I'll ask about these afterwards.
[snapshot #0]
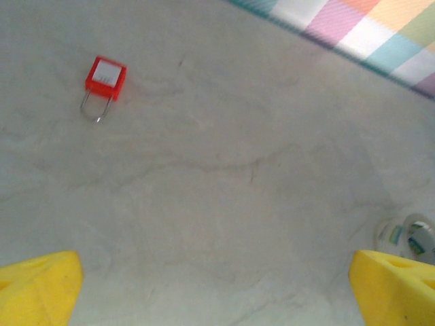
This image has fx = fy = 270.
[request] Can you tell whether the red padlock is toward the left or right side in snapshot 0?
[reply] left
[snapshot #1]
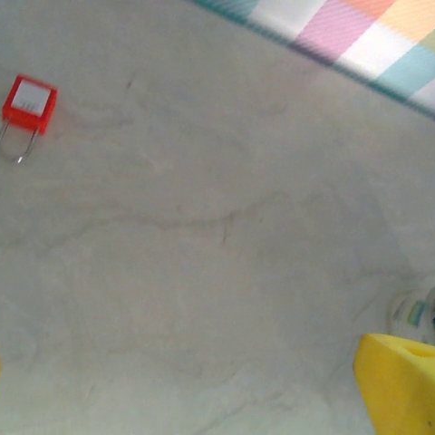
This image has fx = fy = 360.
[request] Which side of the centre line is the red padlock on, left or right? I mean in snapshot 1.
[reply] left
